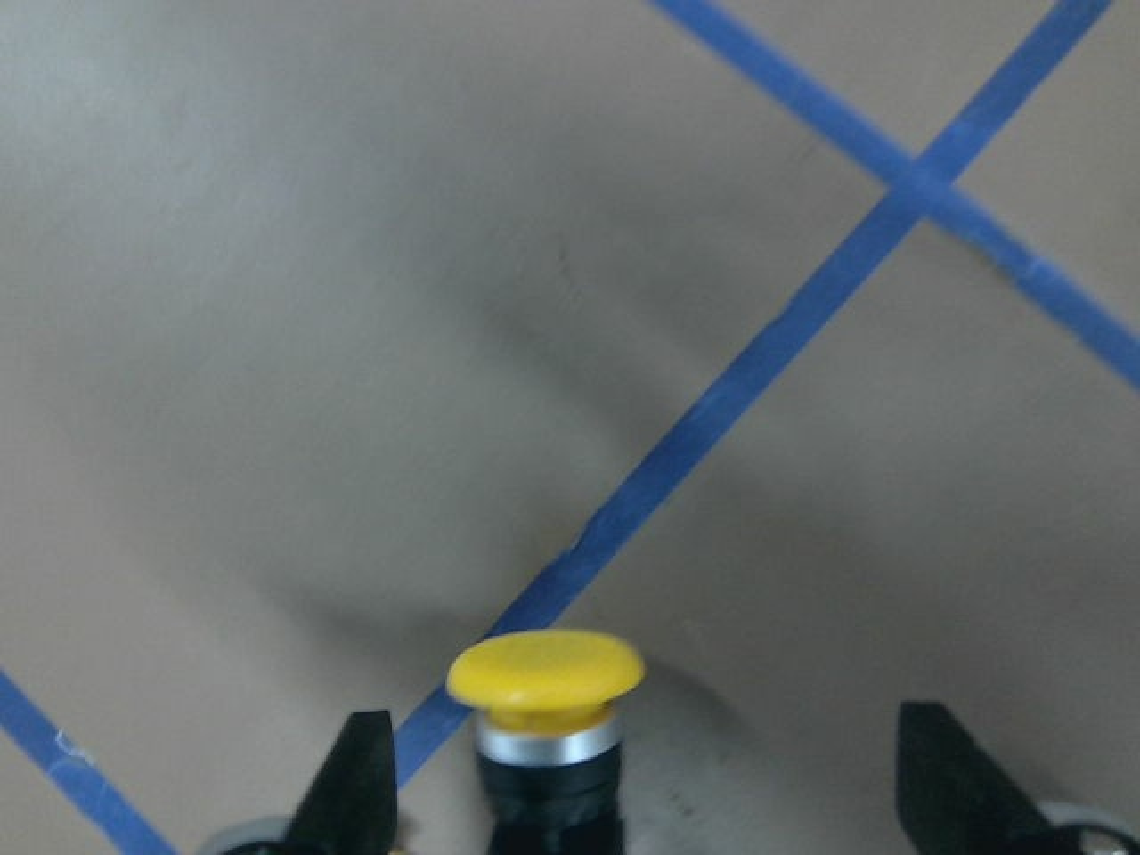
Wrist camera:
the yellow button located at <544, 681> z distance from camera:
15.5 cm
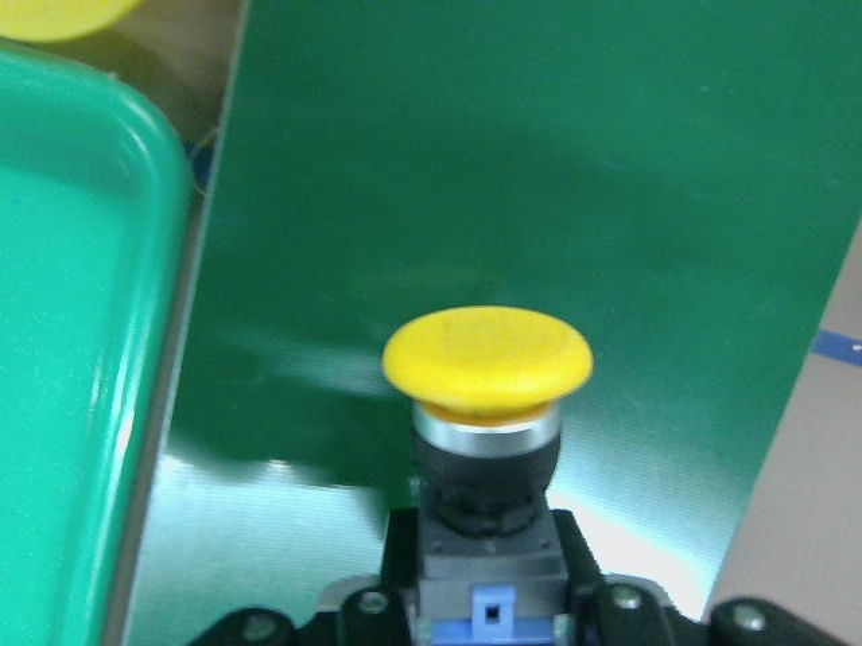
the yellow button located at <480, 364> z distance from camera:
11.8 cm
